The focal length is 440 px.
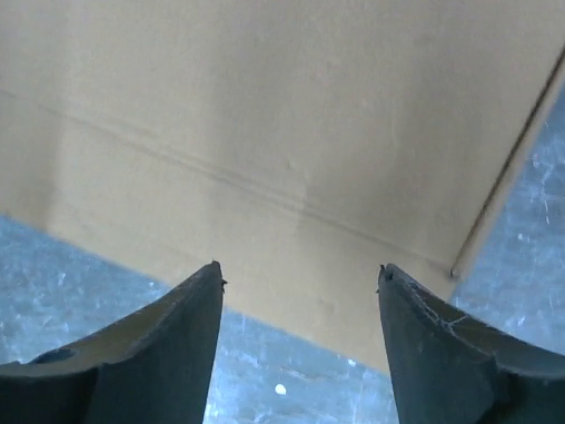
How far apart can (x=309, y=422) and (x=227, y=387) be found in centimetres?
6.2

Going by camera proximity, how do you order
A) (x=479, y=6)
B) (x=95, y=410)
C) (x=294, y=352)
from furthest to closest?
(x=294, y=352), (x=479, y=6), (x=95, y=410)

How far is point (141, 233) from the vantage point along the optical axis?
0.688ft

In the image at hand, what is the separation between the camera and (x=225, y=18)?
0.543ft

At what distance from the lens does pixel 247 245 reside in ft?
0.643

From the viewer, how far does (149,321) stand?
0.095m

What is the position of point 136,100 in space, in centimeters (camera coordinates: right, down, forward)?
(-6.3, -4.8, 19.1)

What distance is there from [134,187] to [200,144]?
0.042 m

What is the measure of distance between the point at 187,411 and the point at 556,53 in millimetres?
161

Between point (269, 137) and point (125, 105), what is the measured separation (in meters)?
0.069

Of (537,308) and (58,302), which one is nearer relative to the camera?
(537,308)

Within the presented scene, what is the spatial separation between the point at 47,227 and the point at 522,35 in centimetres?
22.6

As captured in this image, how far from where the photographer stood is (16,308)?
33.5cm

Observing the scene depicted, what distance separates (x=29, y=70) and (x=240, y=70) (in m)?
0.105

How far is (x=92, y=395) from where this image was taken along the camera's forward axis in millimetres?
58

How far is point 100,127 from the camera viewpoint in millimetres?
200

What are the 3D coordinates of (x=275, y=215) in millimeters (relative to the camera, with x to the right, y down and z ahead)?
(-3, 2, 186)

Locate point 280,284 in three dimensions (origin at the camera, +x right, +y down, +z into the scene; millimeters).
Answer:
(-1, 33, 198)

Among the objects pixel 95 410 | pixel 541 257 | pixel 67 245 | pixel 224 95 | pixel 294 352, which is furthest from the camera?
pixel 67 245

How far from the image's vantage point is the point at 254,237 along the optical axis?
7.62 inches

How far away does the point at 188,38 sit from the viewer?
6.81 inches

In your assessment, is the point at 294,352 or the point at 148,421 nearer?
the point at 148,421

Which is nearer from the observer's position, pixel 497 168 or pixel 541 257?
pixel 497 168
